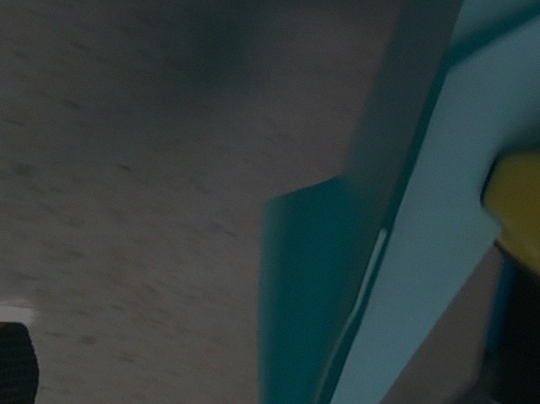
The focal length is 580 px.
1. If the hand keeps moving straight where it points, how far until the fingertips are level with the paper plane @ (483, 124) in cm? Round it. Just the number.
7
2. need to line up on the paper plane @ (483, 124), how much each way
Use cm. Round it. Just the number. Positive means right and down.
+4, -1
